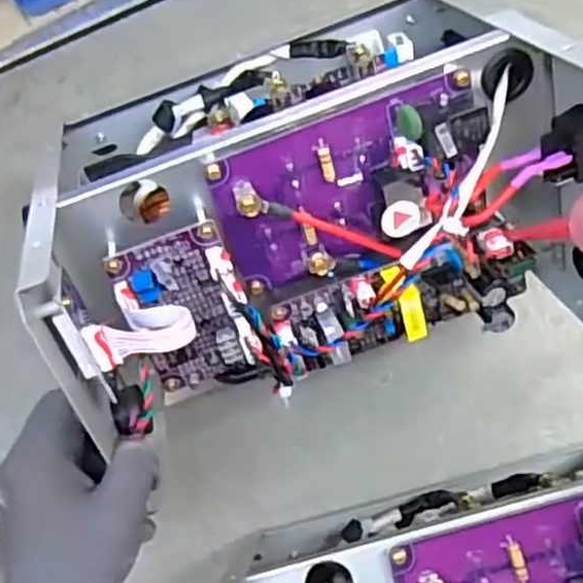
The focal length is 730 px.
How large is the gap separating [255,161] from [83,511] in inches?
7.32

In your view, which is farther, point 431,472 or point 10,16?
point 10,16

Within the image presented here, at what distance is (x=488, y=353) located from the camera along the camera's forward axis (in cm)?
54.1

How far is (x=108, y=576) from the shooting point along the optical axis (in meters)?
0.325

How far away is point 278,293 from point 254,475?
18.2 centimetres

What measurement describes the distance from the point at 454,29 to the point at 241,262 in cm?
22.0

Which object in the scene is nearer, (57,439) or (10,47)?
(57,439)

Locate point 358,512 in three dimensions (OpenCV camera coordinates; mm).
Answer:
(45, 150, 497)

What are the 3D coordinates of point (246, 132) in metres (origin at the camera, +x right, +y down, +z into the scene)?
(-0.023, -0.081, 0.368)

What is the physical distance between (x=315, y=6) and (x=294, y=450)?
348 mm

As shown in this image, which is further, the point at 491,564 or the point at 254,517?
the point at 254,517

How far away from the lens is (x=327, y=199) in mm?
381

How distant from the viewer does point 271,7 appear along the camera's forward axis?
23.04 inches

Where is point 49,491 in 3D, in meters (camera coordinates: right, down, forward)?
(-0.112, 0.093, 0.331)

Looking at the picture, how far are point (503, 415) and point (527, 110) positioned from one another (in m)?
0.227

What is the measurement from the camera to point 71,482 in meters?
0.338

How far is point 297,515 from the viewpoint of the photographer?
1.715ft

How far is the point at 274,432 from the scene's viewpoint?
0.537m

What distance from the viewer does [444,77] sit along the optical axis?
0.362 meters

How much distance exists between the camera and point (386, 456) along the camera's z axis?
523mm

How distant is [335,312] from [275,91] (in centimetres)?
13.3

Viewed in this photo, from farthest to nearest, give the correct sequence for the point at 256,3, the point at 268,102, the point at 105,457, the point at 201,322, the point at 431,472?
the point at 256,3 → the point at 431,472 → the point at 268,102 → the point at 201,322 → the point at 105,457

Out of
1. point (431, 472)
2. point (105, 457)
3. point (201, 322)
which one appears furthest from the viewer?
point (431, 472)
